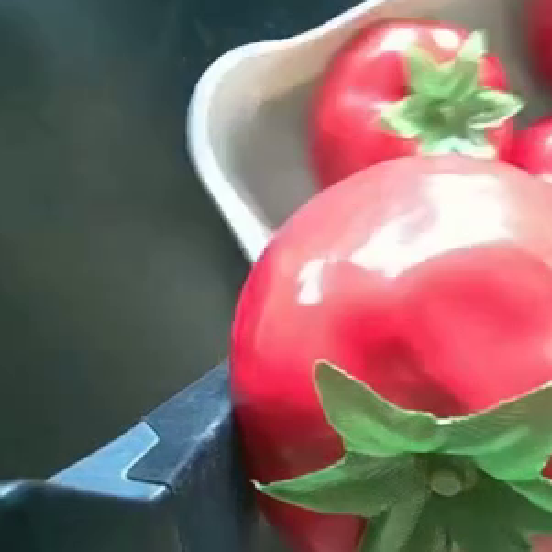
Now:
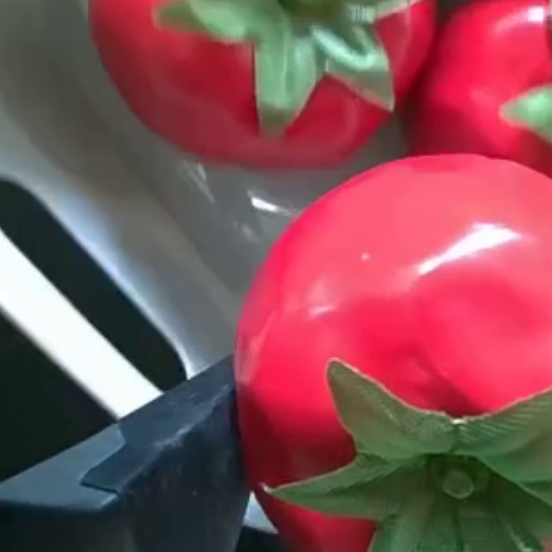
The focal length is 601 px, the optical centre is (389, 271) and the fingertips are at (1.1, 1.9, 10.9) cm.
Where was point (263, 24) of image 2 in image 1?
[424, 131]
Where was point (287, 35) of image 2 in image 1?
[437, 138]
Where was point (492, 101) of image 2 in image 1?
out of view
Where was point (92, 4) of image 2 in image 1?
[324, 123]
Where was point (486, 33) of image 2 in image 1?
[549, 140]
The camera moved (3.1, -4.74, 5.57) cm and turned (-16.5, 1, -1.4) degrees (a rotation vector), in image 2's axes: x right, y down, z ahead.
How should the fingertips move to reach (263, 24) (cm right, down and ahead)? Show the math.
In image 1: (424, 131)
Lens distortion: small
Without the rotation = (424, 131) rotated by (16.5, -1, 1.4) degrees = (423, -69)
Shift in x = 423 - 263 = 160 px
Pixels from centre = 423 - 389 = 34 px
Depth = (focal length * move right - pixels from centre * move ahead) / shift = (601 * 3.1 - 34 * 5.57) / 160 = (1863.1 - 189.38) / 160 = 1673.72 / 160 = 10.5 cm
Right of the camera = (x - centre x) * depth / focal length = (263 - 389) * 10.5 / 601 = -2.2 cm
Down from the camera = (y - centre y) * depth / focal length = (24 - 271) * 10.5 / 601 = -4.3 cm
Offset = (right, down, depth) - fingertips = (-2.2, -4.3, 10.5) - (1.1, 1.9, 10.9) = (-3.3, -6.2, -0.4) cm
Between the fingers? no
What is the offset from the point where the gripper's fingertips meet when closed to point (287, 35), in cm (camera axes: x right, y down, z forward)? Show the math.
In image 1: (437, 138)
Lens distortion: small
Without the rotation = (437, 138) rotated by (16.5, -1, 1.4) degrees = (437, -60)
Shift in x = 437 - 287 = 150 px
Pixels from centre = 437 - 389 = 48 px
Depth = (focal length * move right - pixels from centre * move ahead) / shift = (601 * 3.1 - 48 * 5.57) / 150 = (1863.1 - 267.36) / 150 = 1595.74 / 150 = 10.6 cm
Right of the camera = (x - centre x) * depth / focal length = (287 - 389) * 10.6 / 601 = -1.8 cm
Down from the camera = (y - centre y) * depth / focal length = (35 - 271) * 10.6 / 601 = -4.2 cm
Offset = (right, down, depth) - fingertips = (-1.8, -4.2, 10.6) - (1.1, 1.9, 10.9) = (-2.9, -6.1, -0.3) cm
Between the fingers? no
